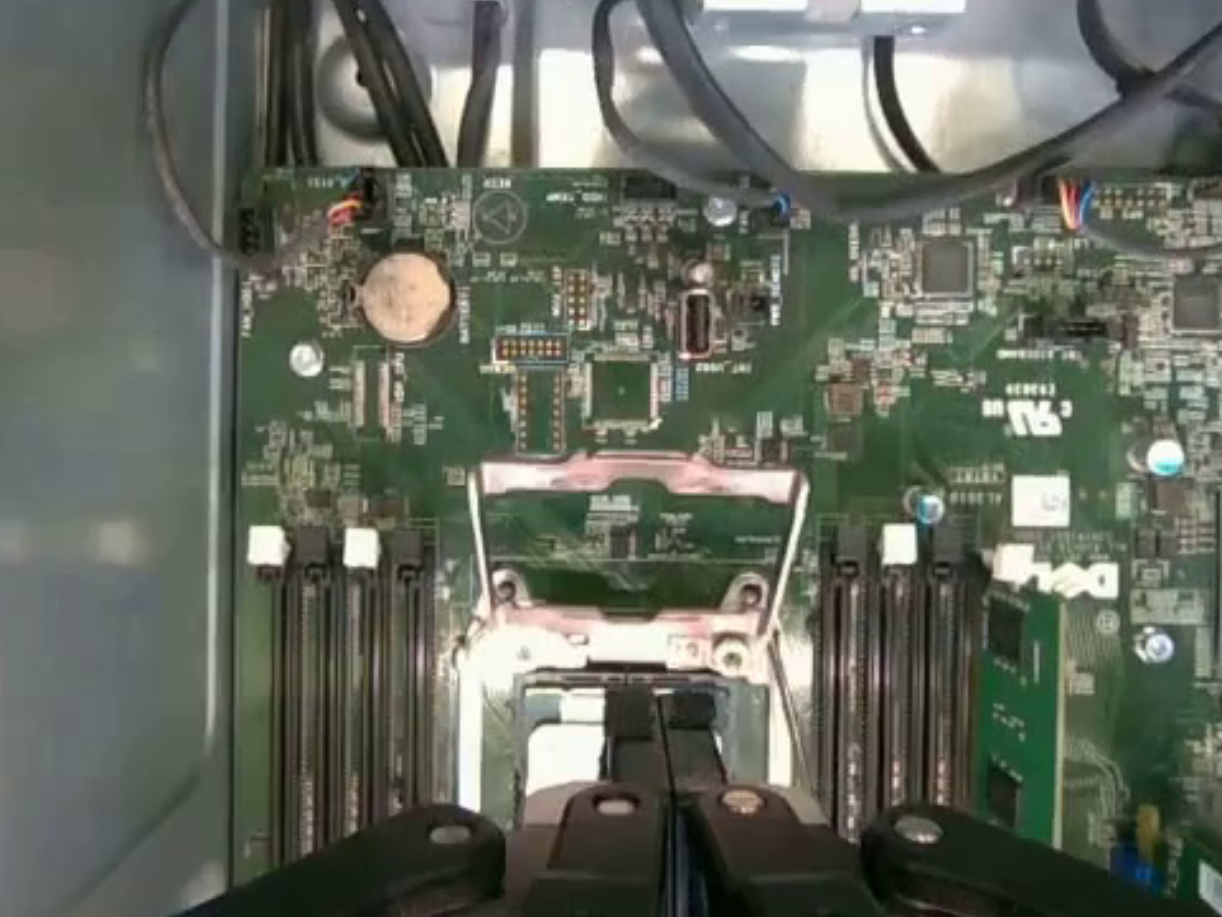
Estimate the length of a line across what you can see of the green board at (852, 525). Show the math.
Real span ≈ 22.3 cm
Opposite edges: (240, 524), (1215, 526)
Span in pixels = sqrt((1215 - 240)^2 + (526 - 524)^2) = 975 px
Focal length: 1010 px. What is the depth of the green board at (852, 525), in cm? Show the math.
Depth = focal length * real span / span in pixels = 1010 * 22.3 / 975 = 23.1 cm
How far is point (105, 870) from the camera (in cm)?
17.8
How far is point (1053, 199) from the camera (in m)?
0.216
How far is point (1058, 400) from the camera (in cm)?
22.9
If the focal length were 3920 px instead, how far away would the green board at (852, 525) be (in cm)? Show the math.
Depth = focal length * real span / span in pixels = 3920 * 22.3 / 975 = 89.7 cm
